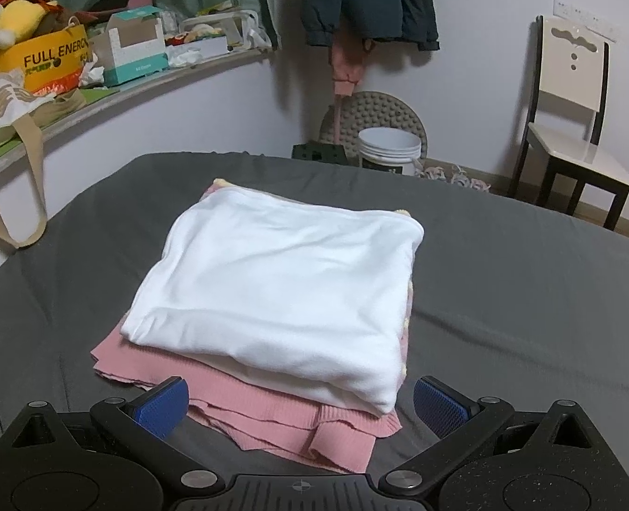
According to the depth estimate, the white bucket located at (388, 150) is 46 inches from the camera.
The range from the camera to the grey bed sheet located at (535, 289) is 13 inches.
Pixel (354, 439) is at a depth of 8 inches.
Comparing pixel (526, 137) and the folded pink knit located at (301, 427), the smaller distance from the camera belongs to the folded pink knit located at (301, 427).
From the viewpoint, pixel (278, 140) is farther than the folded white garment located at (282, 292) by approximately 43 inches.
